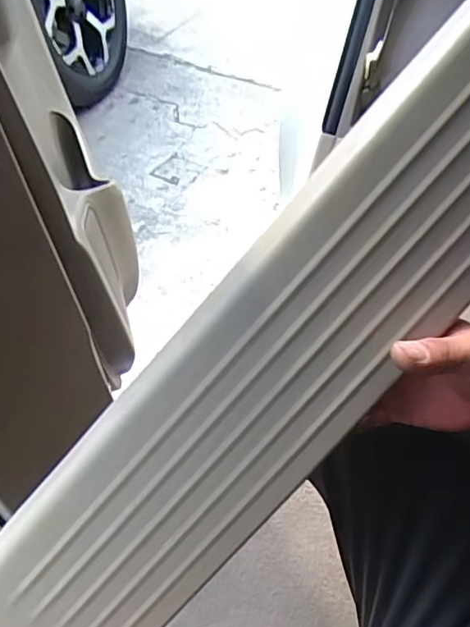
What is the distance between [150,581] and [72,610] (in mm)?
53

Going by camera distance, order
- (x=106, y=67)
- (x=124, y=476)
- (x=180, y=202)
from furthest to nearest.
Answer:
(x=106, y=67) > (x=180, y=202) > (x=124, y=476)

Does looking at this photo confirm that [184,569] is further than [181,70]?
No

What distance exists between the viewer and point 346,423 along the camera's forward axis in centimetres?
32.3

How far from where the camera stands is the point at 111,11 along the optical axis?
238.0 centimetres

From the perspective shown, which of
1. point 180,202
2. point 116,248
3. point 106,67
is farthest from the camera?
point 106,67

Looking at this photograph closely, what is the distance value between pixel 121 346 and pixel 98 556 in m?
0.508

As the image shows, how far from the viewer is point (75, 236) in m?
0.681

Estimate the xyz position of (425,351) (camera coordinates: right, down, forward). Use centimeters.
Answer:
(10.8, 2.4, 28.8)

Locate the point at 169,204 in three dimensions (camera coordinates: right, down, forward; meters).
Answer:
(-0.214, -0.343, 2.040)

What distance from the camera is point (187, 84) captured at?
245.0 centimetres

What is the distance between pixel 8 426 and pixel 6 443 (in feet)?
0.075

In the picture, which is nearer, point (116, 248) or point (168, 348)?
point (168, 348)

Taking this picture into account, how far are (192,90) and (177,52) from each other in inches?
7.73

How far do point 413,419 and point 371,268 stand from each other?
117 mm

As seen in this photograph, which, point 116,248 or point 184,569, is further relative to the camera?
point 116,248

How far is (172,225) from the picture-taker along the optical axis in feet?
6.498

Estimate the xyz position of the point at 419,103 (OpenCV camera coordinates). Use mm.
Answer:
(108, -113, 326)

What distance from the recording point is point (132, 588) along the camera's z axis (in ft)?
1.056

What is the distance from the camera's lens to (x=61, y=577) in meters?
0.319

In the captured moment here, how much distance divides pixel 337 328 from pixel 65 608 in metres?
0.251

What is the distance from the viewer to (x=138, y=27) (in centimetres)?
248.5

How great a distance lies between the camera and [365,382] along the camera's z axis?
0.323m
